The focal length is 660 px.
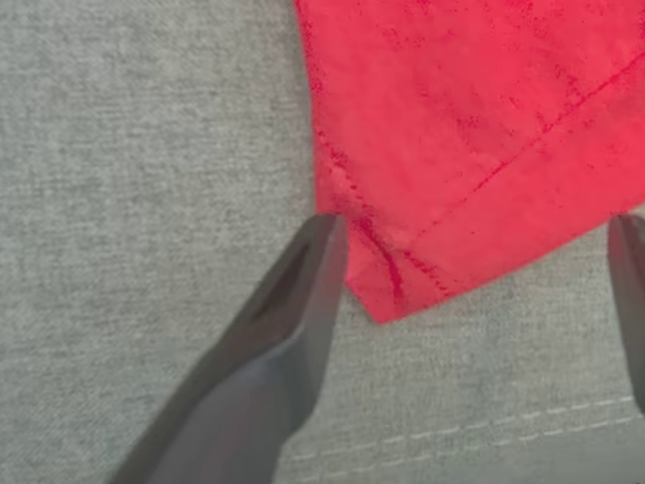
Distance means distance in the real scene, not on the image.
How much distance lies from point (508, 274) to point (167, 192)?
7.2cm

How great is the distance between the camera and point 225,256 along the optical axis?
0.14 metres

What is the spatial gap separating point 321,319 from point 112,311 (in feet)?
0.20

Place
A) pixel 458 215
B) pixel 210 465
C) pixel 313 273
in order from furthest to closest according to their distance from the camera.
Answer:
pixel 458 215, pixel 313 273, pixel 210 465

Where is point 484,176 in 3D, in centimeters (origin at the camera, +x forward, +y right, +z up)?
(13.3, 3.4, 1.4)

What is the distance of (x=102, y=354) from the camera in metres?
0.14

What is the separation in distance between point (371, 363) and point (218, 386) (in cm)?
6.8

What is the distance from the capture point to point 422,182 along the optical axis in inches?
5.17

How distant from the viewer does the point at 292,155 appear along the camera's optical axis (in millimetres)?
137

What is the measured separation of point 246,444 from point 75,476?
0.08 metres

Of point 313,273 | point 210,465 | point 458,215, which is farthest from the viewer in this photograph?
point 458,215

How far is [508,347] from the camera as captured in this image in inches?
5.69

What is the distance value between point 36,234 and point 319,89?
2.34 inches

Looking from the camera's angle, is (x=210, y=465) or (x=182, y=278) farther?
(x=182, y=278)

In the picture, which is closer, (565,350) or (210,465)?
(210,465)

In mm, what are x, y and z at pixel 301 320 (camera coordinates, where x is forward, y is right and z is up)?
(86, -2, -10)

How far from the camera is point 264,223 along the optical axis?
13.8 cm

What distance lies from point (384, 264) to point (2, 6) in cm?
8.8

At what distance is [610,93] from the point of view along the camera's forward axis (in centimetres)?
13.1

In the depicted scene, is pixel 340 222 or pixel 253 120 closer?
pixel 340 222

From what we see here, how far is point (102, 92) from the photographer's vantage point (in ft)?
0.44

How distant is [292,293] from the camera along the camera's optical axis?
0.09 meters

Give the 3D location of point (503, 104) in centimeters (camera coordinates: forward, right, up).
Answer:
(13.0, 3.7, 2.9)
